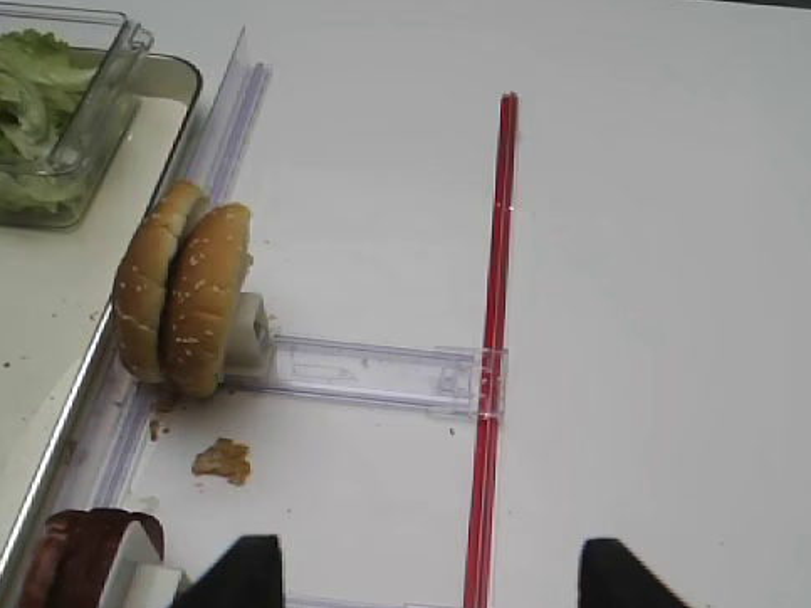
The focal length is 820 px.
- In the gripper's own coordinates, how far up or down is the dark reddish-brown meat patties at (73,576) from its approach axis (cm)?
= down 9.8
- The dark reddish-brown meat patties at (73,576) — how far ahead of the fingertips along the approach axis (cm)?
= 13.0
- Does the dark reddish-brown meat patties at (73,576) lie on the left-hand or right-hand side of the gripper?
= left
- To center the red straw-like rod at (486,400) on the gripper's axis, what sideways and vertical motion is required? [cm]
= right 2.7, down 8.7
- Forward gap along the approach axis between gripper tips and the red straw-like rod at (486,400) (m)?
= 0.254
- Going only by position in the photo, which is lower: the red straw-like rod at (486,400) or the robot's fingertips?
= the robot's fingertips
